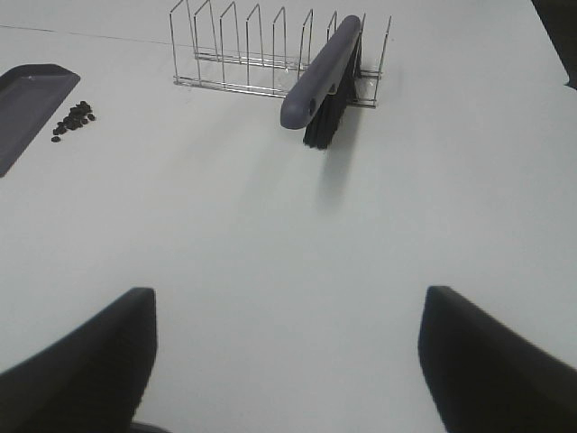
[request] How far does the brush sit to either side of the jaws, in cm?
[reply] 4.4 centimeters right
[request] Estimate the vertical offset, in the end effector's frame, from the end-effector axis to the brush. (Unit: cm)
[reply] 2.8 centimeters up
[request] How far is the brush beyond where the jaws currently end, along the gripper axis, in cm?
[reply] approximately 36.9 centimeters
